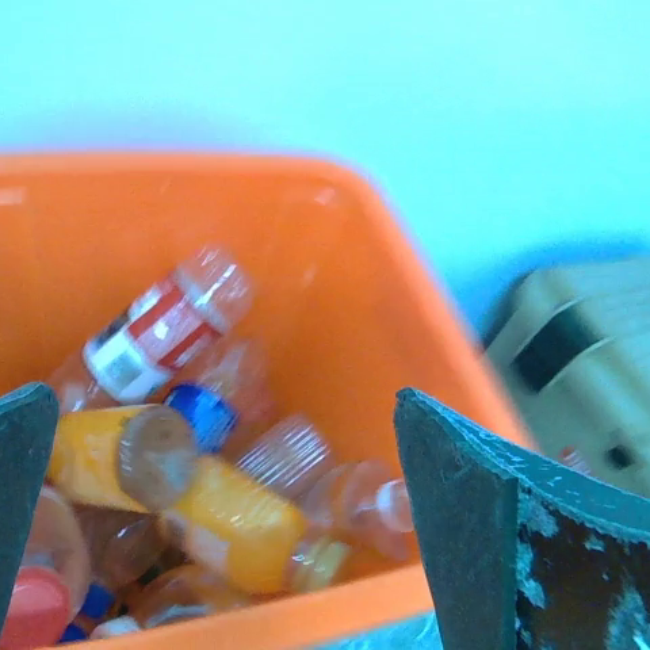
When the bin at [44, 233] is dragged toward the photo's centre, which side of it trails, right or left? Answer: left
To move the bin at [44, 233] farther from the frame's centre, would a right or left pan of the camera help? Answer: right
